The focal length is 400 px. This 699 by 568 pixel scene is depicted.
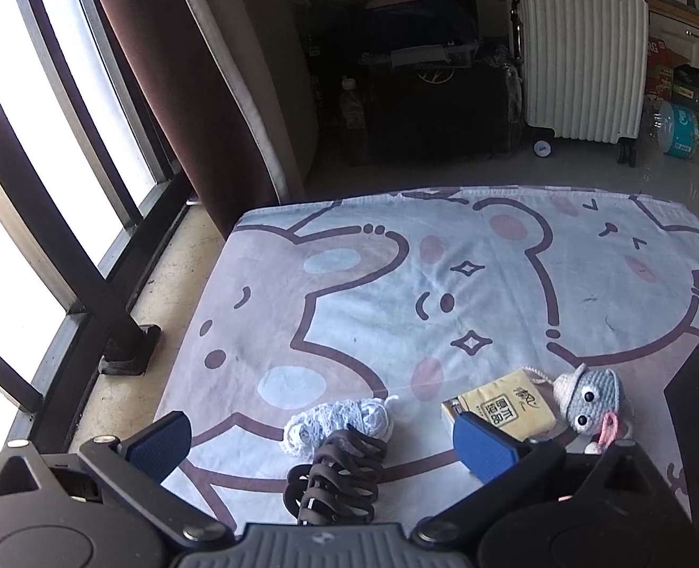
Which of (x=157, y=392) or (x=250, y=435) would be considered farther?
(x=157, y=392)

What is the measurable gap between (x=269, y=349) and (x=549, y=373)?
26.2 cm

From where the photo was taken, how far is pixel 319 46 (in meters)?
1.015

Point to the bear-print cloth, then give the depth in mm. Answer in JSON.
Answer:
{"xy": [430, 275], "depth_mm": 414}

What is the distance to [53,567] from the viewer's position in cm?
3.6

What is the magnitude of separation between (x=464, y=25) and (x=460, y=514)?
100.5 centimetres

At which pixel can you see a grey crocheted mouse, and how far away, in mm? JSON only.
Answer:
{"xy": [587, 398], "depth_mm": 237}

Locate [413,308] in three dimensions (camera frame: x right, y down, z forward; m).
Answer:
(0.063, 0.024, 0.386)

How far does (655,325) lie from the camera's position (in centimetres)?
31.9

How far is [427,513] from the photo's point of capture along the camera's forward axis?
0.797 ft

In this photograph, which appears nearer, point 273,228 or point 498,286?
point 498,286

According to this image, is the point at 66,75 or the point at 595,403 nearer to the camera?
the point at 595,403

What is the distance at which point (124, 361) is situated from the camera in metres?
0.454

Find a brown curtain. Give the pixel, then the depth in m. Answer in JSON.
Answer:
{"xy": [196, 68], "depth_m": 0.397}

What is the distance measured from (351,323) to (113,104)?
0.501m

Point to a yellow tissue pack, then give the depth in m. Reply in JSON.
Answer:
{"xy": [509, 408], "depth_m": 0.264}

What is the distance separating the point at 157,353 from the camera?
1.572 ft

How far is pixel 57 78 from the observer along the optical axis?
34.1 centimetres

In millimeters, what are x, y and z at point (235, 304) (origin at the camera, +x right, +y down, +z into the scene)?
(-129, 22, 437)

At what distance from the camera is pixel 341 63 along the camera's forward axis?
0.911 meters

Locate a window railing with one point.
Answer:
(57, 233)

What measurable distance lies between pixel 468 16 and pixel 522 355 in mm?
858
